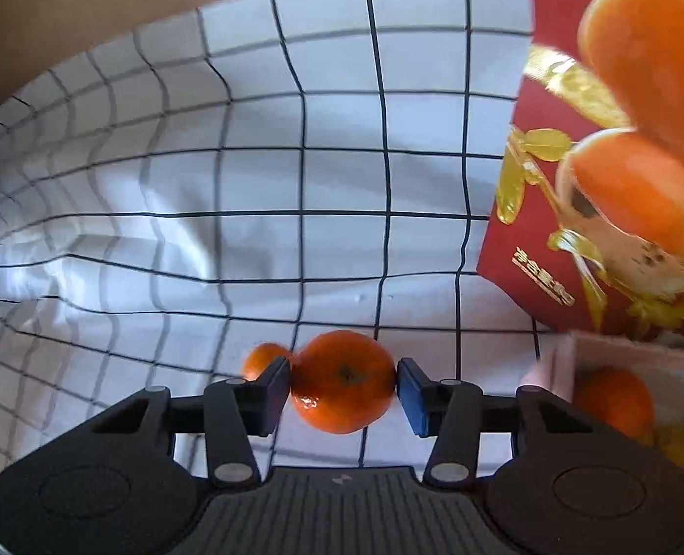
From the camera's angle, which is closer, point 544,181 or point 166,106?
point 544,181

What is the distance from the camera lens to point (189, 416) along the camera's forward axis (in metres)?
0.081

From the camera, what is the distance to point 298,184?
192 millimetres

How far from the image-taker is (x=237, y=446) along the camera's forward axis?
6.4 centimetres

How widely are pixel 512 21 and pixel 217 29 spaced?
0.153m

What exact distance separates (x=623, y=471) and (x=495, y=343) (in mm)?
150

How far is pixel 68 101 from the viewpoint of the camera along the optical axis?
0.653 feet

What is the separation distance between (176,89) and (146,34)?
0.145ft

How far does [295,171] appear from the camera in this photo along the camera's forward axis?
0.630 feet

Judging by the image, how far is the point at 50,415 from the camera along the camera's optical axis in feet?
0.653

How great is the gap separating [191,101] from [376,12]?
0.127 metres

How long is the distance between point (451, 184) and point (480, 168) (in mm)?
22

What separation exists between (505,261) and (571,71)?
0.113m

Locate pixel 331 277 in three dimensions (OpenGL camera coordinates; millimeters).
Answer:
(-6, 0, -207)

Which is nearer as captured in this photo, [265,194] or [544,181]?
[544,181]

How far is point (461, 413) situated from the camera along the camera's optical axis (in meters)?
0.077

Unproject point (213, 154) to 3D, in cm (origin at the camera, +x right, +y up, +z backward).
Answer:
(-7.2, 6.9, -19.0)

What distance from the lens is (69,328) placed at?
0.233m

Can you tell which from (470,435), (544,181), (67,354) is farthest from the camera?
(67,354)

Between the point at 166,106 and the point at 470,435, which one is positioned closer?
the point at 470,435

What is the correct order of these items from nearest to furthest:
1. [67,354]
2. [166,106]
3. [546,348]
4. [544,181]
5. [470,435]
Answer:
[470,435]
[544,181]
[546,348]
[166,106]
[67,354]

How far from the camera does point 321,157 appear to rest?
19.6 cm

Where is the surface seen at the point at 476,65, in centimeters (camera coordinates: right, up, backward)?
(6.8, 10.9, -15.6)
